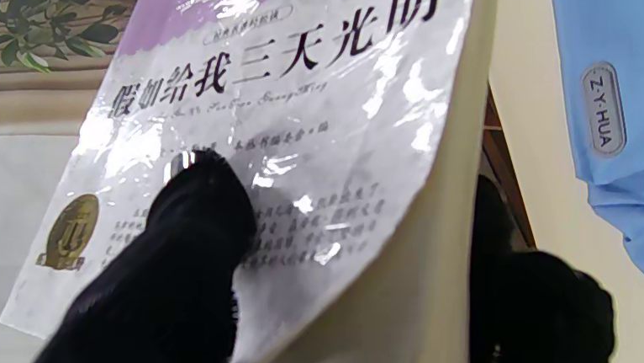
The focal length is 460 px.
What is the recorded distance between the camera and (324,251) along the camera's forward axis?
92 millimetres

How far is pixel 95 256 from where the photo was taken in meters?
0.14

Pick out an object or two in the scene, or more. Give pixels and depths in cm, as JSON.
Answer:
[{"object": "cover", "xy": [293, 104], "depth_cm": 11.7}]

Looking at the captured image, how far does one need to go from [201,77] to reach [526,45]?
19.68 inches

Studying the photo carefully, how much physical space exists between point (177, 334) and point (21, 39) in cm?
83.1

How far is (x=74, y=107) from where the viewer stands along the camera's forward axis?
0.64 m

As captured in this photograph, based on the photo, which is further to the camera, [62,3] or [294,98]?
[62,3]

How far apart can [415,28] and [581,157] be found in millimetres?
307

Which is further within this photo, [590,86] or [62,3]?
[62,3]

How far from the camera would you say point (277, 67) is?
127 millimetres

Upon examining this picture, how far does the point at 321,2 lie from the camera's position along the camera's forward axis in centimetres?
12.7

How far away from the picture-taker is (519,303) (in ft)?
0.27

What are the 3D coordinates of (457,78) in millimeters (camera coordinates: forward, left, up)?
(90, -25, 19)

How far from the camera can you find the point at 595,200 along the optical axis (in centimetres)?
35.1

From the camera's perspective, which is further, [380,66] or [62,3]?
[62,3]

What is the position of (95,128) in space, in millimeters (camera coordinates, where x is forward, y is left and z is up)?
(174, 88, 21)

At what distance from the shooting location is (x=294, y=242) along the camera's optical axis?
0.10m

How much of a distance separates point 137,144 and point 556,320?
0.13 m
